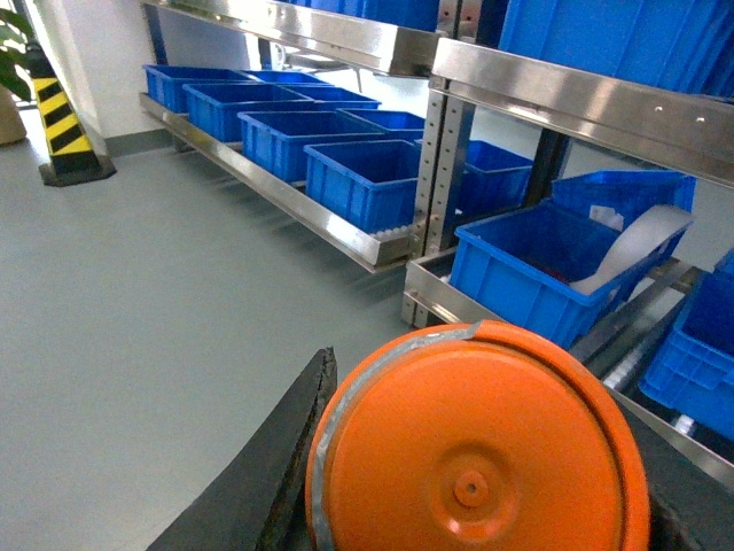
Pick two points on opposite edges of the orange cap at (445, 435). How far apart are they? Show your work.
Physical size ≈ 4.6 cm
Endpoints: (314, 435), (632, 435)
Apparent size = 632 - 314 = 318 px
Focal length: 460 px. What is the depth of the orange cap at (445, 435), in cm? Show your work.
Distance from the camera = focal length × physical size / apparent size = 460 × 4.6 / 318 = 6.7 cm
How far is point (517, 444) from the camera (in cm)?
6.4
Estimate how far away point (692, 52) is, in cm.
68.0
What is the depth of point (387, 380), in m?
0.067
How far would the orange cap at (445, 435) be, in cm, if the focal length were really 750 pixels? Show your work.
Distance from the camera = focal length × physical size / apparent size = 750 × 4.6 / 318 = 10.8 cm
